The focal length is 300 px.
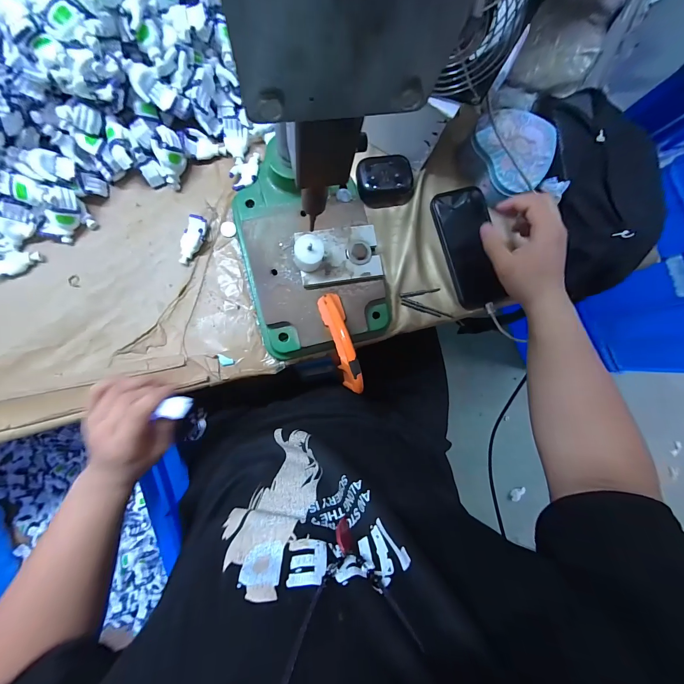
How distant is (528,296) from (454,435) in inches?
38.31

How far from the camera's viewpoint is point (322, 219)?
36.6 centimetres

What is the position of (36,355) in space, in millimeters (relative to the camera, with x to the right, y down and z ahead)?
(-347, 15, 343)

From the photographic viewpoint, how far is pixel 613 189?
38.9 cm

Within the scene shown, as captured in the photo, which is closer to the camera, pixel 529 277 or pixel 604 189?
pixel 529 277

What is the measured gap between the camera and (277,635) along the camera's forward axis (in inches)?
7.32

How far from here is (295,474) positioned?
0.323 m

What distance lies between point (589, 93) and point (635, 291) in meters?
0.569

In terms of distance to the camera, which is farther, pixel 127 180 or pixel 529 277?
pixel 127 180

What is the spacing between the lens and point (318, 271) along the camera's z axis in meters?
0.351

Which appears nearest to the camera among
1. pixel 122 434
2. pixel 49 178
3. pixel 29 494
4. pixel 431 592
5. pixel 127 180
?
pixel 431 592

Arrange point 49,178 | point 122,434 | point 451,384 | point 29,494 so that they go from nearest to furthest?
point 122,434
point 49,178
point 29,494
point 451,384

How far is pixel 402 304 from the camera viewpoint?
1.348 ft

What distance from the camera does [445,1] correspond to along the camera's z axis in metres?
0.091

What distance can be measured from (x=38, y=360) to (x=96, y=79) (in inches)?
11.95

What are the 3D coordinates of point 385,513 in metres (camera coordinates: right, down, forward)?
(0.034, 0.135, 0.239)

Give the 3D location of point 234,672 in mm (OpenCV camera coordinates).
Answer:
(-61, 187, 172)

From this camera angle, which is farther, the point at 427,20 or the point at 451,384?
the point at 451,384

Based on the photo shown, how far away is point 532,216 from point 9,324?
59.6cm

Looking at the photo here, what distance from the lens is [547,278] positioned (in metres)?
0.330

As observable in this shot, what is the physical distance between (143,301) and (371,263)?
0.280 meters

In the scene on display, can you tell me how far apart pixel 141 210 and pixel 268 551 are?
404 millimetres

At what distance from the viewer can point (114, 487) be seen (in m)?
0.307
